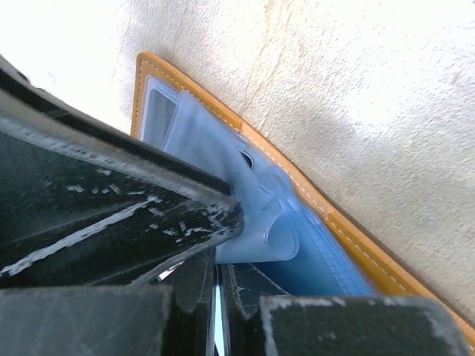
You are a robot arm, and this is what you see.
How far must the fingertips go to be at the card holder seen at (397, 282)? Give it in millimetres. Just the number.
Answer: 76
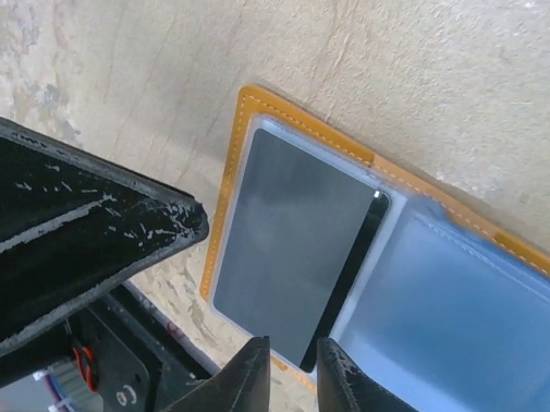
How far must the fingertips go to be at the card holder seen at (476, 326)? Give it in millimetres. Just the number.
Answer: 56
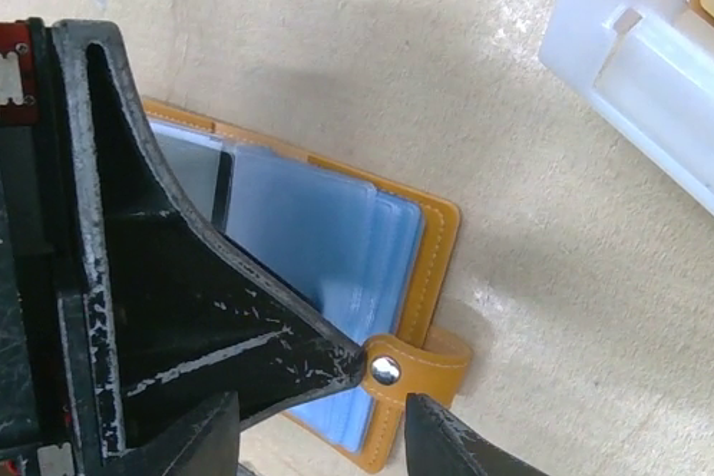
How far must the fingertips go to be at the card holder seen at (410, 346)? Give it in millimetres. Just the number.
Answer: 51
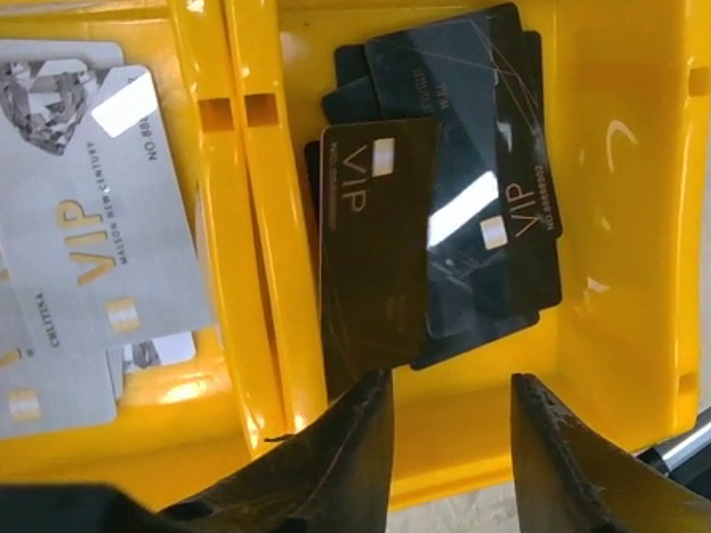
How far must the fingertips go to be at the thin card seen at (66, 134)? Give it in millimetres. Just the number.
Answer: 147
